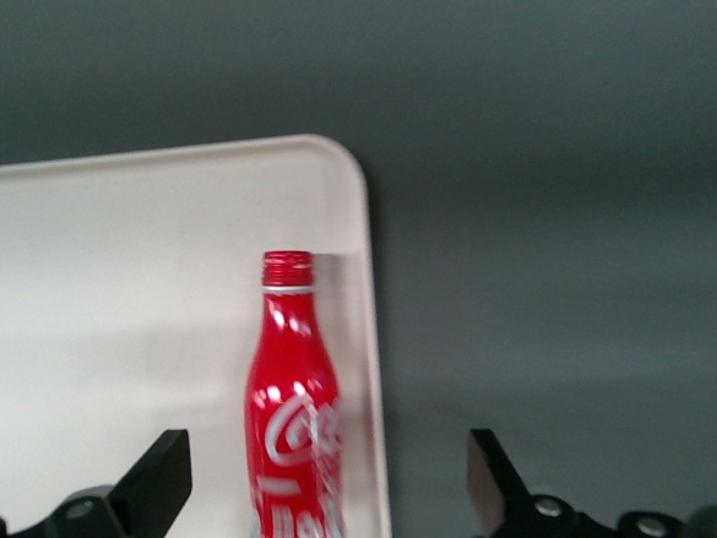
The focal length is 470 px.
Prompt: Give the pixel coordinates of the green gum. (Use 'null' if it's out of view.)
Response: null

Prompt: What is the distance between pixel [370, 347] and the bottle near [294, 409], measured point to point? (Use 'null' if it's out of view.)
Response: 67 millimeters

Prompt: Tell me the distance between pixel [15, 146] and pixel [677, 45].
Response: 421 millimeters

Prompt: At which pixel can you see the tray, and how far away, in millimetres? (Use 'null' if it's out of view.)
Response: [102, 325], 304 millimeters

